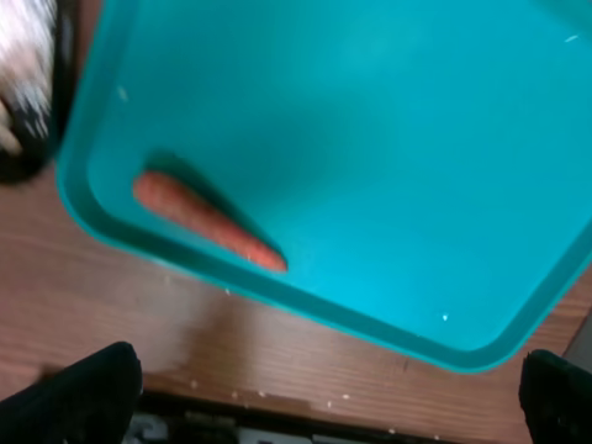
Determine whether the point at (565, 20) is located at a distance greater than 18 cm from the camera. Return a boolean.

True

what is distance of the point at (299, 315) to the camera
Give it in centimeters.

Approx. 33.8 cm.

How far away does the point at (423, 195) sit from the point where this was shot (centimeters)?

Approx. 31.2 cm.

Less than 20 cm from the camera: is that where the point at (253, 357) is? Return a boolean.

False

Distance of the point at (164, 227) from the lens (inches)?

Approx. 12.4 in.

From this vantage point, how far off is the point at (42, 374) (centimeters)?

Approx. 36.9 cm.

